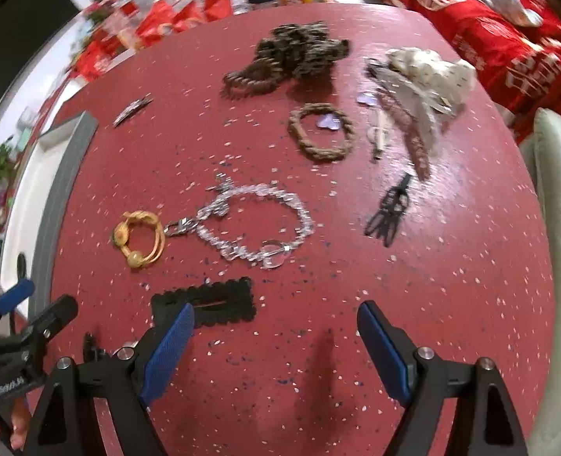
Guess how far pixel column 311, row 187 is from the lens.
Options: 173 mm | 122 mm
173 mm
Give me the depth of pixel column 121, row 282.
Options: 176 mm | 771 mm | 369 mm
176 mm
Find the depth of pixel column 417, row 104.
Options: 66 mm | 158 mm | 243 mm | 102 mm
158 mm
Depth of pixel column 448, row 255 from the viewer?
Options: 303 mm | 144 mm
144 mm
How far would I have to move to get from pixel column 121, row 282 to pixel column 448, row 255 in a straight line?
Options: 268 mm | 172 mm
268 mm
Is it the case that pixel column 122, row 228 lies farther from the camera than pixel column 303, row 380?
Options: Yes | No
Yes
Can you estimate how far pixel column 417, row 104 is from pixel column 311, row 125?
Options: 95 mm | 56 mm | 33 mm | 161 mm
95 mm
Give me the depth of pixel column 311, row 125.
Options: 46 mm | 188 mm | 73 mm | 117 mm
188 mm
